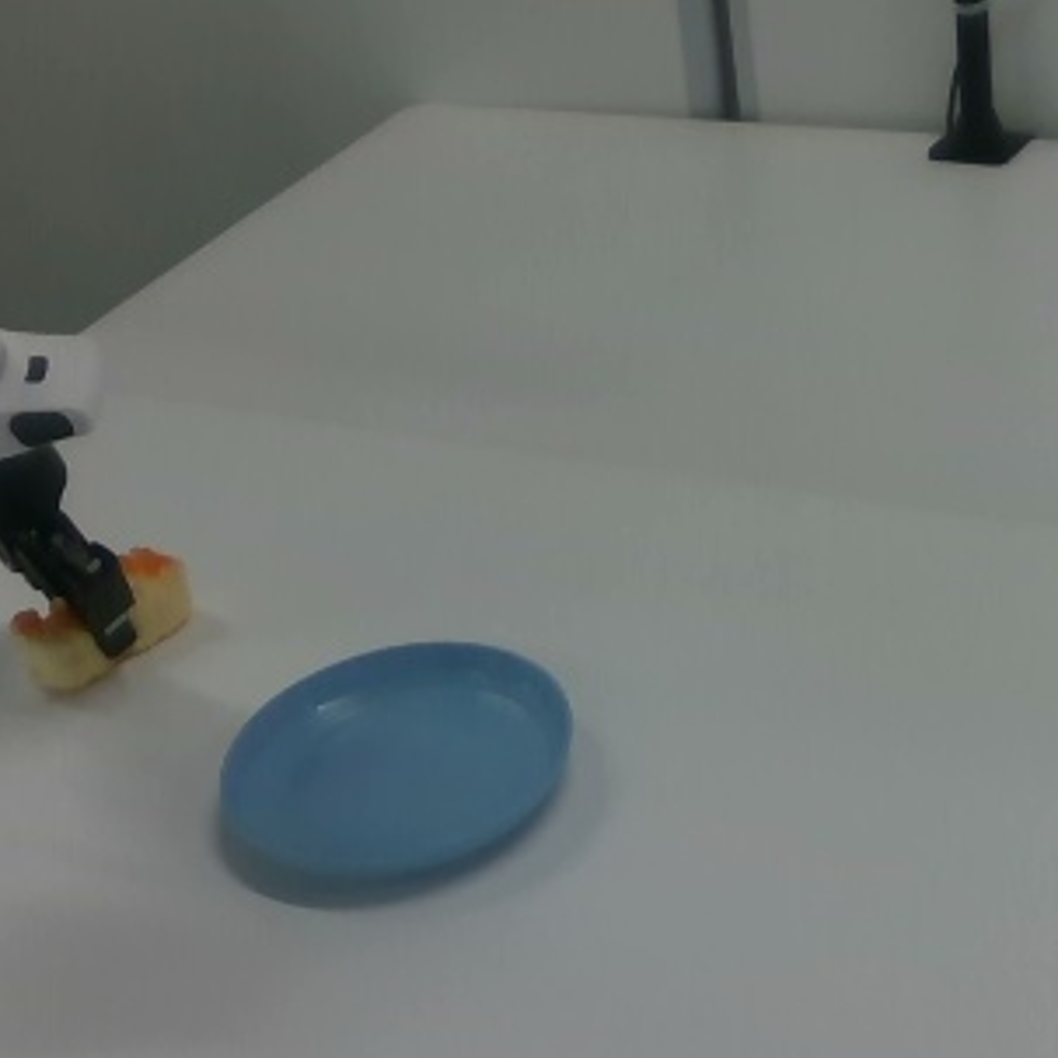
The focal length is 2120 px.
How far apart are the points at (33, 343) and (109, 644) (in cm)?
21.3
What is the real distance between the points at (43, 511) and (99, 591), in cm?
5.8
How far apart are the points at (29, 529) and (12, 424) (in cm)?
8.4
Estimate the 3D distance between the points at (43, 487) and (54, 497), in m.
0.011
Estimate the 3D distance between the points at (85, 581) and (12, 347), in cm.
14.2
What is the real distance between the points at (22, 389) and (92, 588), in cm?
13.4
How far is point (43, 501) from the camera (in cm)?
123.1
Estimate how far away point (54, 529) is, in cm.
124.4
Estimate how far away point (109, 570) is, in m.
1.252
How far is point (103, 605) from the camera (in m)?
1.280
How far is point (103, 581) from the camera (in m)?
1.252
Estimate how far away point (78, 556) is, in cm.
124.3
